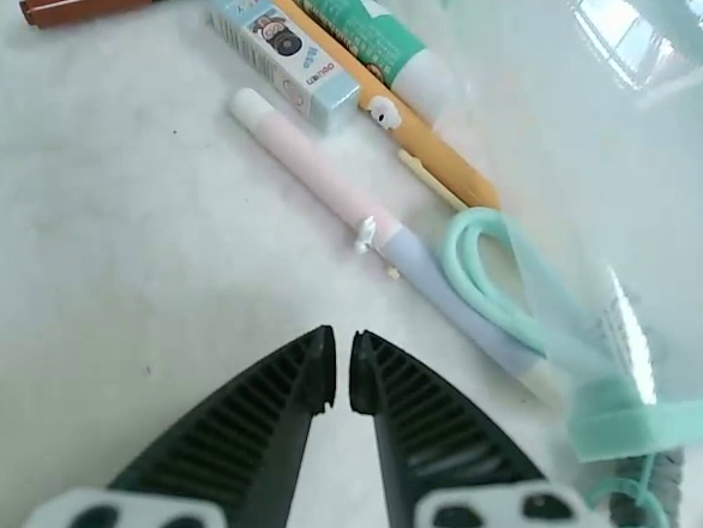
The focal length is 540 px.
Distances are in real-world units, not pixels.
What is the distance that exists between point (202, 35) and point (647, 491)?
0.672 feet

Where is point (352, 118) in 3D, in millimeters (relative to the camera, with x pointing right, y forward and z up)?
(0, 194, 52)

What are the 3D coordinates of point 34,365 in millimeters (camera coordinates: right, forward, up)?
(-89, 155, -29)

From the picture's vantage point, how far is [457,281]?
16.4cm

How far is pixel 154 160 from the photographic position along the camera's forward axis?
18.0 centimetres

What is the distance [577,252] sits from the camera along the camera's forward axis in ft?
0.61

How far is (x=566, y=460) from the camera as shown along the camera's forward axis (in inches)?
6.45

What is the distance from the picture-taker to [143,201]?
6.87 inches

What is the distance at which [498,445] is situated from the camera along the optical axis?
0.295 ft

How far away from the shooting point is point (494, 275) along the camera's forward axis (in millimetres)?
179

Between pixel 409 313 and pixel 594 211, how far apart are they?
8.0 centimetres

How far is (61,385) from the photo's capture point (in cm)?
15.4

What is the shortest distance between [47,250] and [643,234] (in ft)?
0.65

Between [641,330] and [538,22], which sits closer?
[641,330]

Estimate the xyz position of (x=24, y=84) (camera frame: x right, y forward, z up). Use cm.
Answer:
(-10.9, 18.2, 6.0)

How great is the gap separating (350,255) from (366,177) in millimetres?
30

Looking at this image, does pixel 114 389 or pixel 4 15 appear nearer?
pixel 114 389

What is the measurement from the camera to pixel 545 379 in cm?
16.1

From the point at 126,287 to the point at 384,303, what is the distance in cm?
7.9

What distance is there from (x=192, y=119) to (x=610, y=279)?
0.504 feet

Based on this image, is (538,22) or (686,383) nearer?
(686,383)
